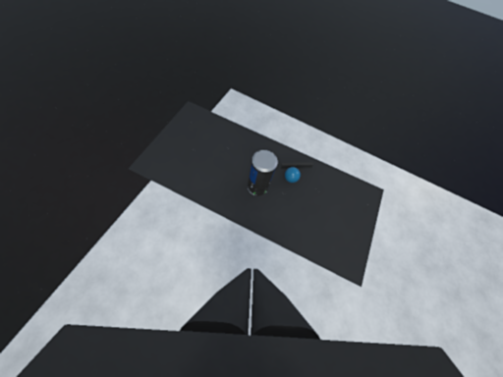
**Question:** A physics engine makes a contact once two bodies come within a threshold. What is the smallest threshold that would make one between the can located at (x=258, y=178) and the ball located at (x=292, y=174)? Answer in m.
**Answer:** 0.049 m

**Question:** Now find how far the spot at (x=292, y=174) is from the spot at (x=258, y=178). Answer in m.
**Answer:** 0.121 m

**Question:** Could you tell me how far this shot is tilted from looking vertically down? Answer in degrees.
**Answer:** 25 deg

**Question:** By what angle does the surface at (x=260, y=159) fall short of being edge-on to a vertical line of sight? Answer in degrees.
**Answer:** 89 deg

